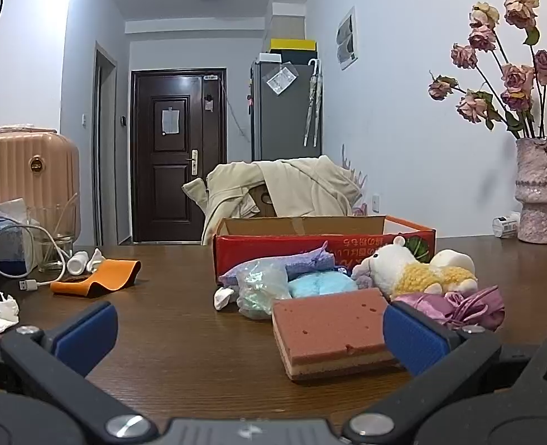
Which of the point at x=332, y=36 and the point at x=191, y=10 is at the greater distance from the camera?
The point at x=191, y=10
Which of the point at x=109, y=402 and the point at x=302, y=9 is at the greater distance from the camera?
The point at x=302, y=9
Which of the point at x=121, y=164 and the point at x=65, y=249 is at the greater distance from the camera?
The point at x=121, y=164
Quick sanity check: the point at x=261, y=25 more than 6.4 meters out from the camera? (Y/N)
N
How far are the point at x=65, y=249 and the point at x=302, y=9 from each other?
3.81 meters
